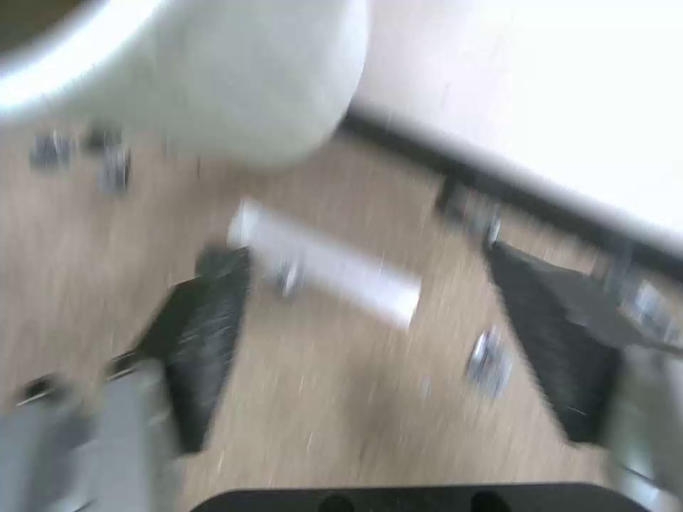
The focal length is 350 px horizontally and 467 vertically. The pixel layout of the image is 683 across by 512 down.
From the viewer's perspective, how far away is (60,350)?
431 mm

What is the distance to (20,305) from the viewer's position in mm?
452

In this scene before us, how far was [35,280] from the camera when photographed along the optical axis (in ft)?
1.53

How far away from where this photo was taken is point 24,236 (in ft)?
1.62

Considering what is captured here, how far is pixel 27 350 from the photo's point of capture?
0.43 meters

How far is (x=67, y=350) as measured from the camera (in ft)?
1.42
